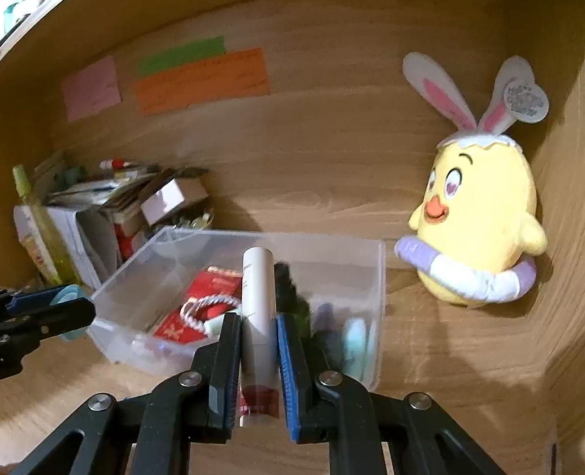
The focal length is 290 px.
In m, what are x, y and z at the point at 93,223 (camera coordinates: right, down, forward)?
(-0.265, -0.022, 0.327)

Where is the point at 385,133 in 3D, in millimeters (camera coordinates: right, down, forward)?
(120, -131, 340)

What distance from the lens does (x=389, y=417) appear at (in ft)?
0.222

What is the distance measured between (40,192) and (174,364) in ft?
1.336

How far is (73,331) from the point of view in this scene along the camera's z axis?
0.141 m

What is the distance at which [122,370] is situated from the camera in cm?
24.3

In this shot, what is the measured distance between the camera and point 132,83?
14.01 inches

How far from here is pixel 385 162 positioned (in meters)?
0.360

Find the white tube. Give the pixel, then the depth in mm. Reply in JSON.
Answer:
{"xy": [258, 311], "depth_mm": 117}

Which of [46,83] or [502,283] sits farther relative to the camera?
[46,83]

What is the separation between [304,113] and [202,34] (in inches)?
6.96

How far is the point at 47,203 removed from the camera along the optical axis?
13.59 inches

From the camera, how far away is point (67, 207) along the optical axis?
1.021 feet

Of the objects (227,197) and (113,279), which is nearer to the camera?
(113,279)

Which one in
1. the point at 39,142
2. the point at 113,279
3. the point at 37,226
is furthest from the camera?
the point at 39,142

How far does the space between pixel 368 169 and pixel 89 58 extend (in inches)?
18.82

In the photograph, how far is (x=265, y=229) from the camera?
0.445 metres

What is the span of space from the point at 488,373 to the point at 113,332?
1.110 ft
